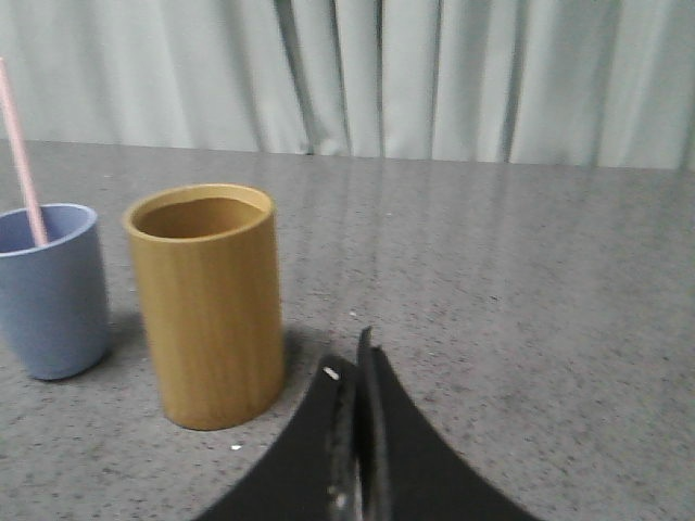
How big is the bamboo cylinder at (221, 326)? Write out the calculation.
Actual size: about 14.8 cm
Edges: (192, 185), (242, 421)
Size in pixels = sqrt((242 - 192)^2 + (421 - 185)^2) = 241 px
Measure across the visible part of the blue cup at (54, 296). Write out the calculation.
Actual size: about 12.0 cm
Edges: (54, 204), (54, 379)
Size in pixels = 379 - 204 = 175 px
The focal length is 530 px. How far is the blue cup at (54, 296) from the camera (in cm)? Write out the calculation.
Distance = focal length * actual size / size in pixels = 530 * 12.0 / 175 = 36.3 cm
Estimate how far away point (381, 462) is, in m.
0.074
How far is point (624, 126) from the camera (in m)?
0.694
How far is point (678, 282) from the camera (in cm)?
45.6
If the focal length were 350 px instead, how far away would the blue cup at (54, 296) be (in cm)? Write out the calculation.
Distance = focal length * actual size / size in pixels = 350 * 12.0 / 175 = 24.0 cm
